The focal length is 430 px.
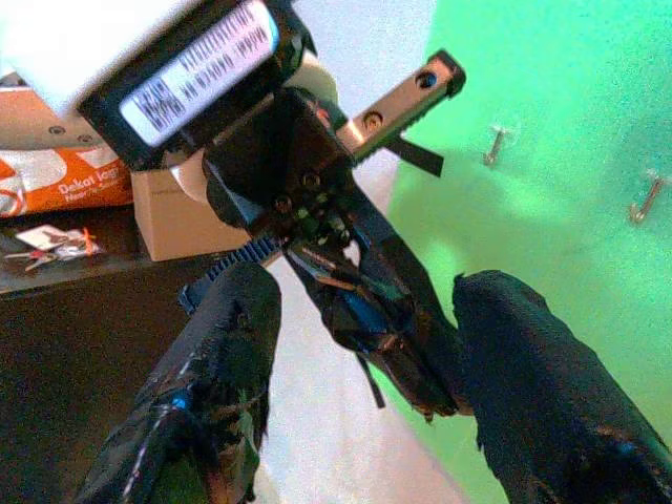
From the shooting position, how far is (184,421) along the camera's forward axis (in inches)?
2.28

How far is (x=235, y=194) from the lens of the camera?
13.7cm

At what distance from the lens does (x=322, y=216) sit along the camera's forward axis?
0.479 ft

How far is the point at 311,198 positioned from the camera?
141 millimetres

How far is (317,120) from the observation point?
0.130 meters

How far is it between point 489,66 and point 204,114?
255mm

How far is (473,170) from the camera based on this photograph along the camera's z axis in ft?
1.034

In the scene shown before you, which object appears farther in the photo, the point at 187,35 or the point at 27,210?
the point at 27,210

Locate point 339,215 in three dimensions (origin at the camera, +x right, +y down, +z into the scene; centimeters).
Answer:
(0.1, -1.0, 14.8)

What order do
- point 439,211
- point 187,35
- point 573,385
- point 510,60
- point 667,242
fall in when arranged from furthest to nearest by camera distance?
1. point 439,211
2. point 510,60
3. point 667,242
4. point 187,35
5. point 573,385

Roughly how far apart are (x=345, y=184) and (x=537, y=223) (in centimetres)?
18.7

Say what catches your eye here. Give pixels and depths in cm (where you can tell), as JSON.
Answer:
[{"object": "dark counter", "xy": [63, 356]}, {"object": "box", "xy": [172, 216], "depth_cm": 64.8}]

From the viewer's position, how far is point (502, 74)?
28.4 centimetres

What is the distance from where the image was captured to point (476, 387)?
0.287ft

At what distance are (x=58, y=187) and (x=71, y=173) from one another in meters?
0.033

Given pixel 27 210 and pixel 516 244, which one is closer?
pixel 516 244

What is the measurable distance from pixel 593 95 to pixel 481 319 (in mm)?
215

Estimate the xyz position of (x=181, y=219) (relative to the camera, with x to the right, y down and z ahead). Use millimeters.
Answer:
(-239, -40, 657)
